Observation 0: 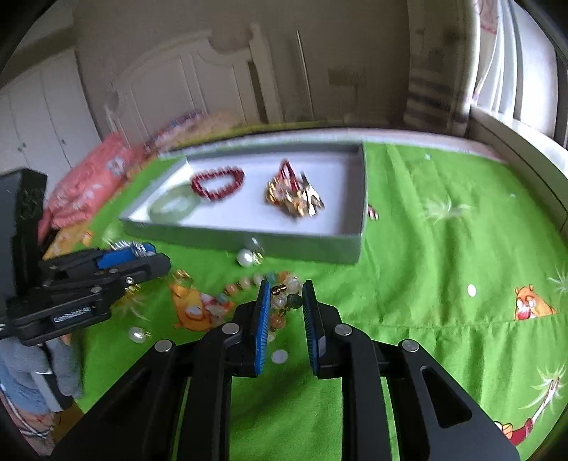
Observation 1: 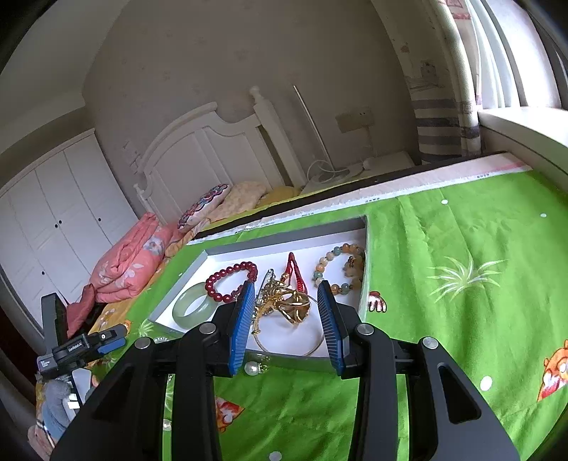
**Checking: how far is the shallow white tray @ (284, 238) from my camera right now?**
Its depth is about 30.0cm.

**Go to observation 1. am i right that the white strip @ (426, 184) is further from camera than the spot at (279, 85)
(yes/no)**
no

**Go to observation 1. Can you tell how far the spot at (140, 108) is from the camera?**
It's about 118.0cm away.

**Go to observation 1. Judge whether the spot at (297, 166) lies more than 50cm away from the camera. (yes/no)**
yes

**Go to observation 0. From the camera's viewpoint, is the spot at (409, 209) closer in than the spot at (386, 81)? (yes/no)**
yes

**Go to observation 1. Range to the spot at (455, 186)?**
24.5cm or so.

